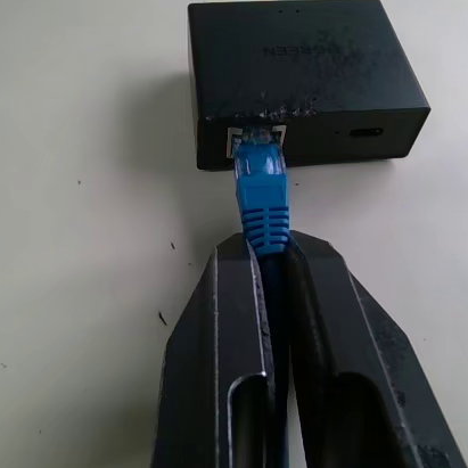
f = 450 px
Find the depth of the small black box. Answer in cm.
about 11.1 cm

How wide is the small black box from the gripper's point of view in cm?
about 5.5 cm

